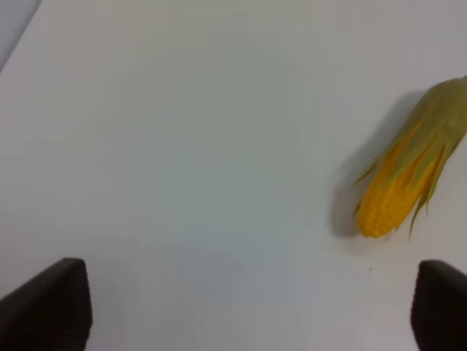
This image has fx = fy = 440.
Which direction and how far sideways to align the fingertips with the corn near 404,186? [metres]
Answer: right 0.130 m
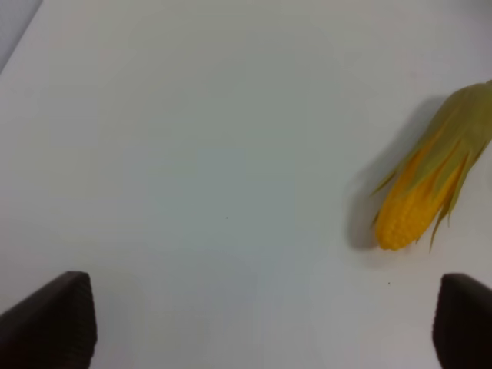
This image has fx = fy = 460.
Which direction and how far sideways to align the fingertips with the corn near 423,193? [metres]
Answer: right 0.128 m
